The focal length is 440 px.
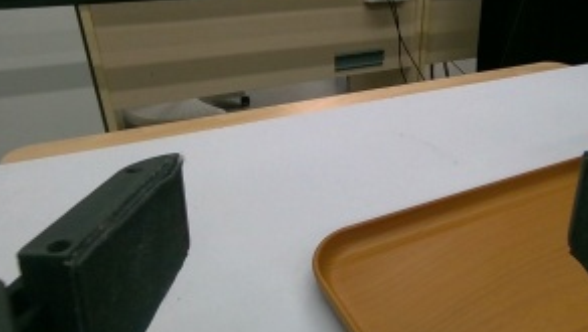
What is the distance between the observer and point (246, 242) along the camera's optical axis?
0.277 metres

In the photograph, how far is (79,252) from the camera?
0.209 feet

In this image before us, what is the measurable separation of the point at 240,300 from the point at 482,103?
37.3cm

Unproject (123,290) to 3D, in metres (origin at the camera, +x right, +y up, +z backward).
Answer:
(-0.027, -0.020, -0.073)

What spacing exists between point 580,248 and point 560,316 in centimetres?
14.1

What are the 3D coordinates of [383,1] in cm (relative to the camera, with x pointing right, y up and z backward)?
(32.0, 58.6, -150.3)

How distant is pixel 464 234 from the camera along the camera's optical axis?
264 mm

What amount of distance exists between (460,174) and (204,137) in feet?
0.778

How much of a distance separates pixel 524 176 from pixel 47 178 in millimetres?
370

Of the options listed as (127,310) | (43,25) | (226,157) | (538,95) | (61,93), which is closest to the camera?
(127,310)

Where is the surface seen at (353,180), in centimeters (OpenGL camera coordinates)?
(4.7, -1.1, -33.9)

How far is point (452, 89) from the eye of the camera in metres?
0.529

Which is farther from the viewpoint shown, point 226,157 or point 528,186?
point 226,157

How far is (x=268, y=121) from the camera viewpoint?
45.9 cm

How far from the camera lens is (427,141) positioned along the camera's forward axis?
39.5 cm

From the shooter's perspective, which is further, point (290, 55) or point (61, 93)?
point (290, 55)

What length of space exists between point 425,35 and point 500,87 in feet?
3.868

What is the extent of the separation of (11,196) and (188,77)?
3.706 ft

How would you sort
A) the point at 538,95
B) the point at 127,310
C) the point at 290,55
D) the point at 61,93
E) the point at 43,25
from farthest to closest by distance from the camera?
the point at 290,55, the point at 61,93, the point at 43,25, the point at 538,95, the point at 127,310

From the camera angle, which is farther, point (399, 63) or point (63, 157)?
point (399, 63)

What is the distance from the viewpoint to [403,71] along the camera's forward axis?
1.670m

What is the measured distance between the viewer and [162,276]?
3.39 inches

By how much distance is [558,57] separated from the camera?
1.358m
